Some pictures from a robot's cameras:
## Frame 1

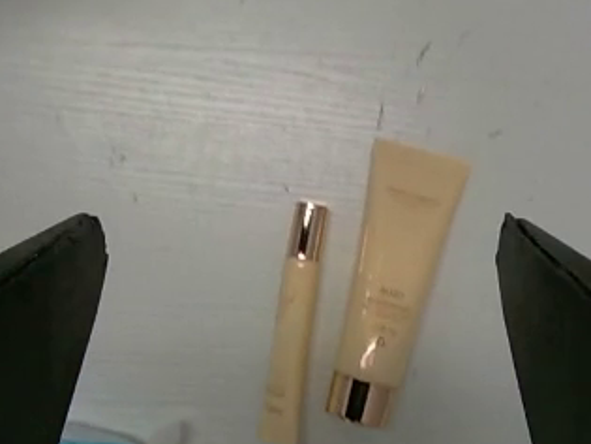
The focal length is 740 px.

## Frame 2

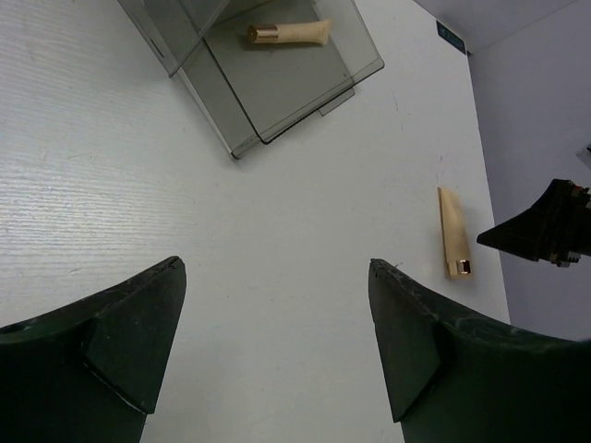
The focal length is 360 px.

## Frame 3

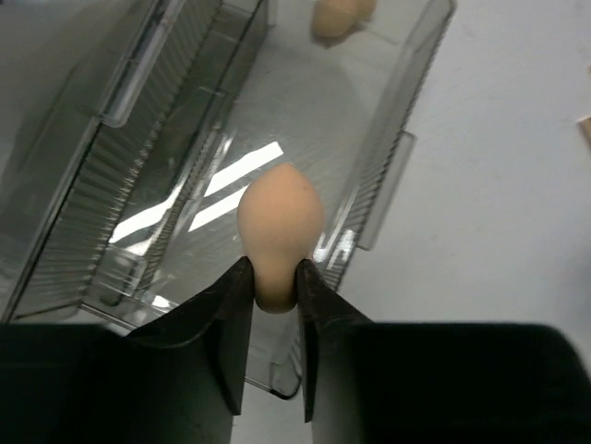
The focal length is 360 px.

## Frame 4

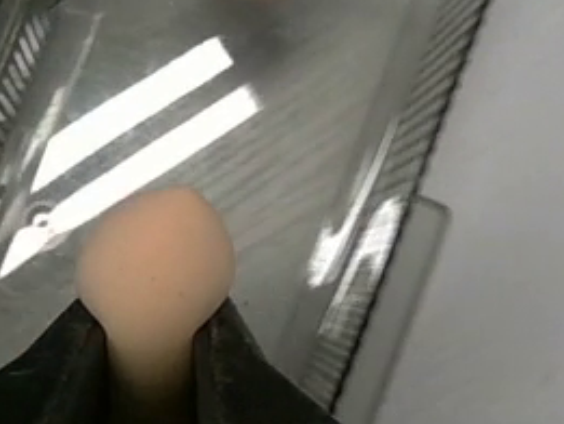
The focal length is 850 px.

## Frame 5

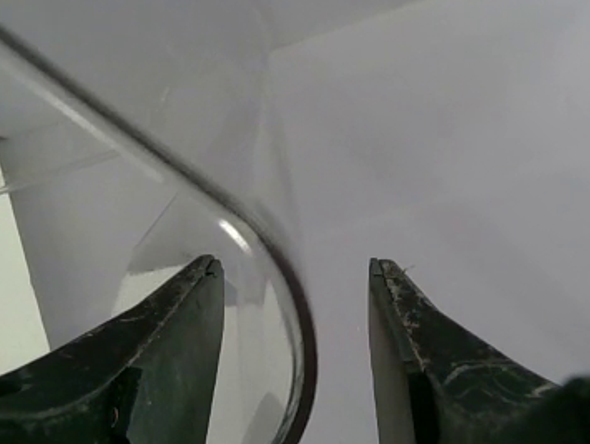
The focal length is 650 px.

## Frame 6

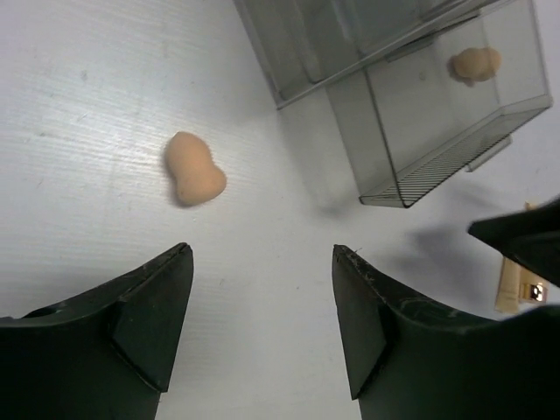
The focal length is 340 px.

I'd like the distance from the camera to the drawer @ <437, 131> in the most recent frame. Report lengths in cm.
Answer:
Measured from the camera, the drawer @ <437, 131> in the most recent frame is 41.8 centimetres away.
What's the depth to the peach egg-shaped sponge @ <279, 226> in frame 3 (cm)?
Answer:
By my estimate, the peach egg-shaped sponge @ <279, 226> in frame 3 is 12.5 centimetres from the camera.
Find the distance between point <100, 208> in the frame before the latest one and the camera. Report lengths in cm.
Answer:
The estimated depth of point <100, 208> in the frame before the latest one from the camera is 83.2 centimetres.
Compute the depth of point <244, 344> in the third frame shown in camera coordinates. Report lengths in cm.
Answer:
Relative to the camera, point <244, 344> in the third frame shown sits at a depth of 10.3 centimetres.
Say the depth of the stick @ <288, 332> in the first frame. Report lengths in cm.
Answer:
The range from the camera to the stick @ <288, 332> in the first frame is 39.2 centimetres.
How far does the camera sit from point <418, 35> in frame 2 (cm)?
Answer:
Relative to the camera, point <418, 35> in frame 2 sits at a depth of 62.4 centimetres.
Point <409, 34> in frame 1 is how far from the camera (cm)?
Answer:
The depth of point <409, 34> in frame 1 is 40.0 centimetres.
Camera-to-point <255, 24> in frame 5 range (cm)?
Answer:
Relative to the camera, point <255, 24> in frame 5 sits at a depth of 71.5 centimetres.
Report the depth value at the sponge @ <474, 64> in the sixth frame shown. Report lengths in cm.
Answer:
The sponge @ <474, 64> in the sixth frame shown lies at roughly 40.7 centimetres from the camera.
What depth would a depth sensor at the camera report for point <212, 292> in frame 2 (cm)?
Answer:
In camera coordinates, point <212, 292> in frame 2 has a depth of 31.2 centimetres.
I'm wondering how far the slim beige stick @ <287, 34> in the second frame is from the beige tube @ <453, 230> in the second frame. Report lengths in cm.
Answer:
The vector from the beige tube @ <453, 230> in the second frame to the slim beige stick @ <287, 34> in the second frame has a length of 36.6 centimetres.
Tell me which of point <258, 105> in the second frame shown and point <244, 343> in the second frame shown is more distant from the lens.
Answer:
Comparing point <258, 105> in the second frame shown with point <244, 343> in the second frame shown, the object at greater depth is point <258, 105> in the second frame shown.
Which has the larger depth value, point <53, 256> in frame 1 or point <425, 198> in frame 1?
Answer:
Comparing point <425, 198> in frame 1 and point <53, 256> in frame 1, the more distant object is point <425, 198> in frame 1.
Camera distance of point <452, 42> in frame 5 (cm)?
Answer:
The image puts point <452, 42> in frame 5 at a depth of 77.8 centimetres.
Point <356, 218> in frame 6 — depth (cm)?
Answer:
The depth of point <356, 218> in frame 6 is 36.0 centimetres.
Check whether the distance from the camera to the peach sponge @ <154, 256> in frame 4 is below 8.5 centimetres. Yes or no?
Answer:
no
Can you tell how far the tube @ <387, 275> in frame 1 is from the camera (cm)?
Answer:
The distance from the camera to the tube @ <387, 275> in frame 1 comes out to 37.7 centimetres.
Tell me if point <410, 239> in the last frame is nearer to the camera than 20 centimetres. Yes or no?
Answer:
no
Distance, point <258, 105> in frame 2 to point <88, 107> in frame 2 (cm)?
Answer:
From point <258, 105> in frame 2 to point <88, 107> in frame 2 it is 16.3 centimetres.
